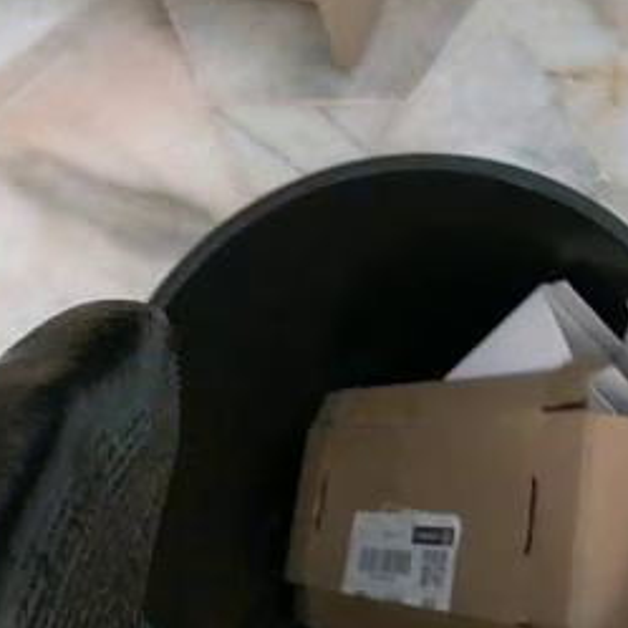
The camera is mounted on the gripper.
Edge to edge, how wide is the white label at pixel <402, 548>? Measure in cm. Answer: ~5.0 centimeters
